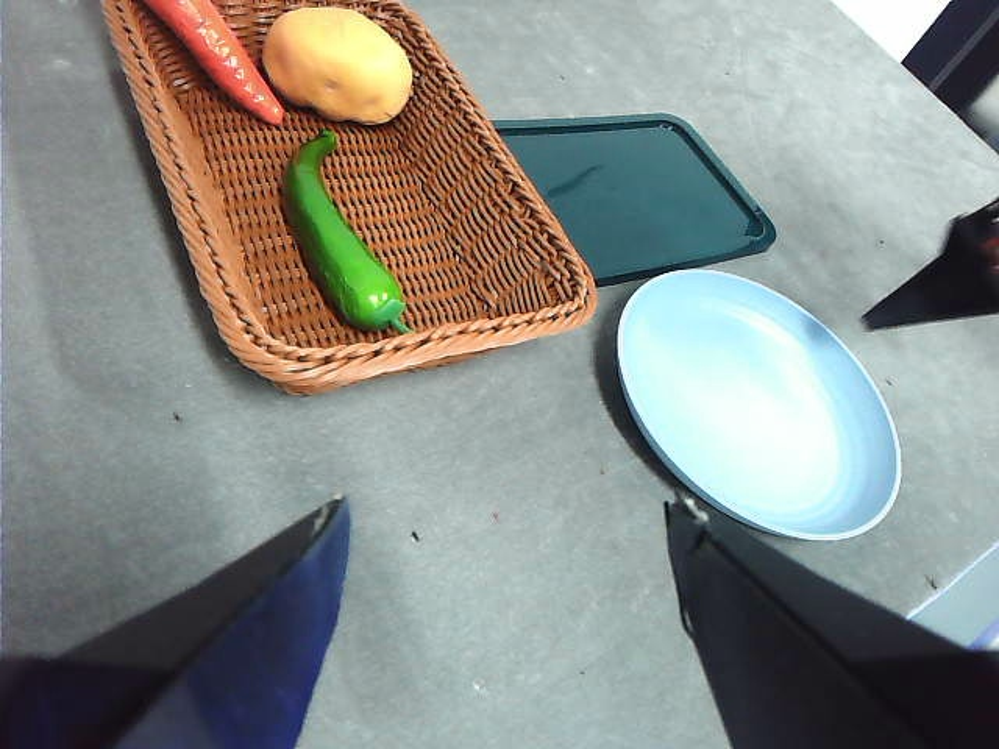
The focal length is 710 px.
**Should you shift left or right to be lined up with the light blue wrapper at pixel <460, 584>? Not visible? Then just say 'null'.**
null

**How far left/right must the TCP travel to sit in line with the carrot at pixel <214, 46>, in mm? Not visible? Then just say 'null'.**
168 mm to the left.

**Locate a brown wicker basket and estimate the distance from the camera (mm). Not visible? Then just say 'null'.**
<501, 202>, 421 mm

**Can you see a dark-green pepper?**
Yep.

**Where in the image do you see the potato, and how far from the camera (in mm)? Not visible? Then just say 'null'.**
<339, 61>, 423 mm

